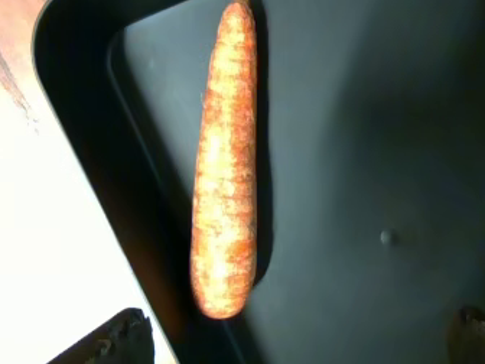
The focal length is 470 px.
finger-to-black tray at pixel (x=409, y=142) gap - 12.6 cm.
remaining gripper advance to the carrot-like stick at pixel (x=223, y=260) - 7.7 cm.
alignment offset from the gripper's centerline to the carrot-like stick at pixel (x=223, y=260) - Left by 2.7 cm, down by 4.2 cm.
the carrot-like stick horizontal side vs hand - Left.
